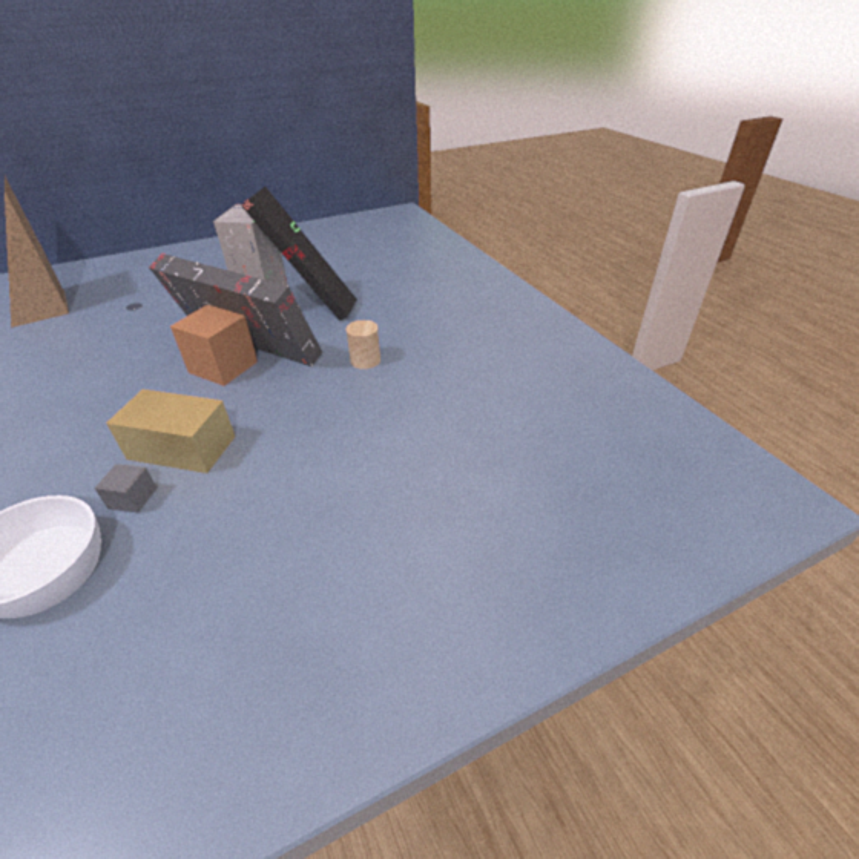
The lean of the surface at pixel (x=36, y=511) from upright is 10 degrees.
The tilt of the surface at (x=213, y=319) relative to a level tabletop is 0 degrees.
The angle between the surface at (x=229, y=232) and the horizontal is 90 degrees.
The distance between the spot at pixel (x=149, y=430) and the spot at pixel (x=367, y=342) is 21.9 centimetres.
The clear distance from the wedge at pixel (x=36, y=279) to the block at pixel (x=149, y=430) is 29.8 centimetres.
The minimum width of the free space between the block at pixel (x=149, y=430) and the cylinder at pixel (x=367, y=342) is 14.8 centimetres.
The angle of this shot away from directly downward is 49 degrees.
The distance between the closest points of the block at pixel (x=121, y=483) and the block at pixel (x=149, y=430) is 2.5 centimetres.
